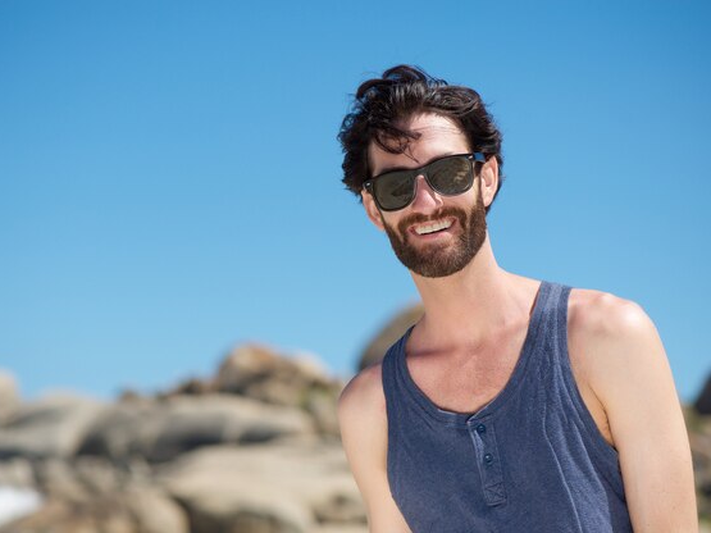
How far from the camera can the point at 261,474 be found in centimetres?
1783

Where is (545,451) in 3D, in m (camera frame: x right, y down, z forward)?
(0.63, 0.61, 3.39)

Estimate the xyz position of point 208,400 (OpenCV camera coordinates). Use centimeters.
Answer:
(-371, 337, 2576)

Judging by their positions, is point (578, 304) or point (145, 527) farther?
point (145, 527)

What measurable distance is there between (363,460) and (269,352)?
26225mm

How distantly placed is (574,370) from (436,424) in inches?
20.4

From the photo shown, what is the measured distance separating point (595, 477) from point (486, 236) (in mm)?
946

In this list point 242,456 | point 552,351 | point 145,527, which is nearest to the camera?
point 552,351

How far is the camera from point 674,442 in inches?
132

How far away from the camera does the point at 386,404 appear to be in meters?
3.90

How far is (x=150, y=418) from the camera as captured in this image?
25.6 metres

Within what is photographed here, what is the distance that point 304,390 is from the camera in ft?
93.5

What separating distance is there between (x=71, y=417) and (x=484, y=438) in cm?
2475

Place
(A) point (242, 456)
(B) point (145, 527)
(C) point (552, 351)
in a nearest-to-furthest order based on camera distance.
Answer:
1. (C) point (552, 351)
2. (B) point (145, 527)
3. (A) point (242, 456)

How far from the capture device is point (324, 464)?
19.3m

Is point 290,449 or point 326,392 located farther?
point 326,392

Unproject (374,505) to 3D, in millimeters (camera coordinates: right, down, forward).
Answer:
(74, 920, 3940)

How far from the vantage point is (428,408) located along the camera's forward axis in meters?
3.67

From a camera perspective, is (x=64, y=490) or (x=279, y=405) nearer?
(x=64, y=490)

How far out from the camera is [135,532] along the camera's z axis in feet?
48.4

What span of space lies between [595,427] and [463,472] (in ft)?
1.55

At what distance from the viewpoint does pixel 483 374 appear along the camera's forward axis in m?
3.64

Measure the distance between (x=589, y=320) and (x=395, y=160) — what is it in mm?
911
